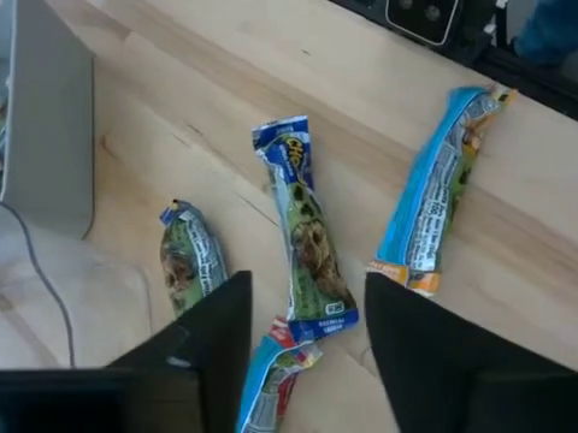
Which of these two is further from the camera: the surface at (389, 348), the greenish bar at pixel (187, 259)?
The greenish bar at pixel (187, 259) lies farther out.

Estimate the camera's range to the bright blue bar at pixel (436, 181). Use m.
0.212 meters from the camera.

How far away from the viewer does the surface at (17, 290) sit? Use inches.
Roughly 10.9 inches from the viewpoint.

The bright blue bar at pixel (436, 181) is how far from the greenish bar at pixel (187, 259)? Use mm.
I get 150 millimeters.

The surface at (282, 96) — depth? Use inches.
Roughly 10.6 inches.

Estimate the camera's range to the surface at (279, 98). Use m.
It's roughly 0.270 meters from the lens.

